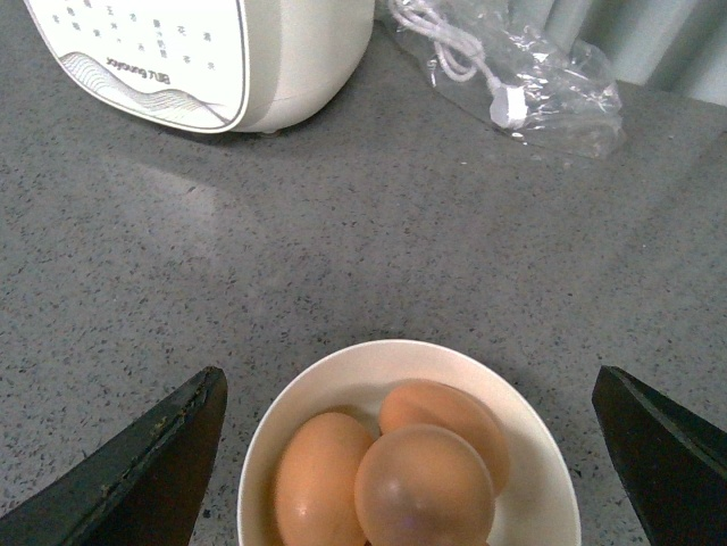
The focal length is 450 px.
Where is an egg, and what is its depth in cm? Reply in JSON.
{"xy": [429, 403], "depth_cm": 17.9}
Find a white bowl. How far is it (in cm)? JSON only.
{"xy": [536, 512], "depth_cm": 16.8}
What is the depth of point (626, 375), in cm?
9.5
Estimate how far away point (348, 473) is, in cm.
16.0
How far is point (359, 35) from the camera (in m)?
0.341
